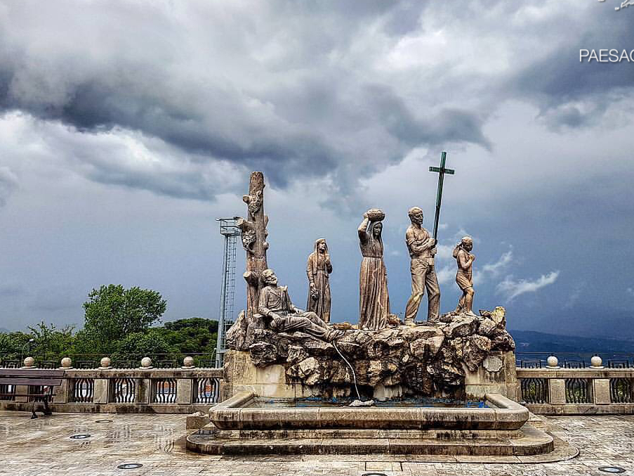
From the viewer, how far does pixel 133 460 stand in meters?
10.2

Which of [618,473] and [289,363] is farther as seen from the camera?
[289,363]

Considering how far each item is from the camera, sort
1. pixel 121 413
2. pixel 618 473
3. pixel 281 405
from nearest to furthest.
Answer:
pixel 618 473, pixel 281 405, pixel 121 413

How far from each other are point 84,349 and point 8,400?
29624mm

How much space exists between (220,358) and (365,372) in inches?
901

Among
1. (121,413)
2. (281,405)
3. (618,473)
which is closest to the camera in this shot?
(618,473)

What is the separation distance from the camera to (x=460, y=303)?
14340 millimetres

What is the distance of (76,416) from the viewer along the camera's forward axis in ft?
48.8

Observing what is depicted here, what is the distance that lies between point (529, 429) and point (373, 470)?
3.83 metres

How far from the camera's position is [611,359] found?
600 inches

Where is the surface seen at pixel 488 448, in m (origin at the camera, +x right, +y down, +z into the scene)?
(2.97, 3.64, 10.03)

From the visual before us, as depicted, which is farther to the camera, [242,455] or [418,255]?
[418,255]

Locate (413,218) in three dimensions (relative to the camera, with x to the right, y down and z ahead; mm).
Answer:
(2445, -489, 14511)

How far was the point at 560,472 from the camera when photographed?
9057mm

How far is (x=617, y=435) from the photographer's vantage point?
1179cm

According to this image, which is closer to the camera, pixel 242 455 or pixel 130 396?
pixel 242 455

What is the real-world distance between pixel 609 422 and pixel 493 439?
463 centimetres

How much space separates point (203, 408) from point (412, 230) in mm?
6853

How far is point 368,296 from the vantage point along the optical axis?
14283mm

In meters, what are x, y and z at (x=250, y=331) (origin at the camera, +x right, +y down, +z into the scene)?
(-1.53, 2.15, 13.51)

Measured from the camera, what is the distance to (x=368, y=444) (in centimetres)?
1021

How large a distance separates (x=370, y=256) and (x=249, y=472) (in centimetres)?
659

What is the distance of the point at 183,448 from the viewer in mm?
10948
